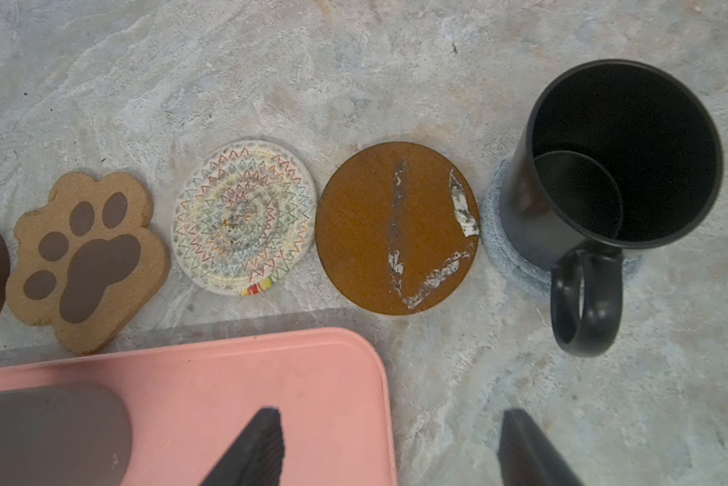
How far are the tips of the gripper jaws from the black cup at (x=611, y=183)?
229 mm
So is the paw-print at (x=91, y=272) left of the fingers, or right of them?
left
my fingertips and the brown round at (x=399, y=217): how far apart?
187 mm
Along the direction of approach, how far does the paw-print at (x=91, y=272) lie ahead of the tips?
184 mm
